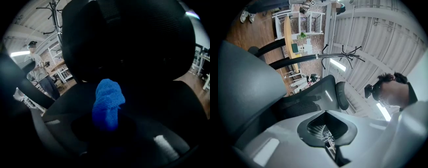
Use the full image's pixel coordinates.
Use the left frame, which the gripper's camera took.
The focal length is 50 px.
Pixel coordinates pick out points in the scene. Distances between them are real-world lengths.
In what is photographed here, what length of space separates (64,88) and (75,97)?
2.162 metres

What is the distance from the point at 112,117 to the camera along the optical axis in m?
0.067

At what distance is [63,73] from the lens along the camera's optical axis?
2.247 metres

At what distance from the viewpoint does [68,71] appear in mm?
2439

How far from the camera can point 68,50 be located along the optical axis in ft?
0.457

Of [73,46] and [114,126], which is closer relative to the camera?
[114,126]

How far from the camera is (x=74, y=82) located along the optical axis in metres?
1.775

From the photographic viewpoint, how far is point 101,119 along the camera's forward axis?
6.6 centimetres

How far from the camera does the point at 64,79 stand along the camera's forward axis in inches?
84.11

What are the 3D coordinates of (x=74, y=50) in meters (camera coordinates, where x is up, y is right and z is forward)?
(0.113, -0.107, 0.137)

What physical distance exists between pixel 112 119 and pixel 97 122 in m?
0.024

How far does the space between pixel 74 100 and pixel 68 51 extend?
0.181 m

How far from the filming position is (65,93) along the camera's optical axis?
0.198m

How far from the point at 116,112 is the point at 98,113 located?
0.028 m

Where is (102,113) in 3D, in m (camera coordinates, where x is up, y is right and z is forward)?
(-0.044, -0.005, 0.067)

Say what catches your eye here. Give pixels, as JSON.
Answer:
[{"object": "black backrest", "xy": [131, 39]}, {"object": "person", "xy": [40, 76]}]

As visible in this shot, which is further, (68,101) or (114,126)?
(68,101)
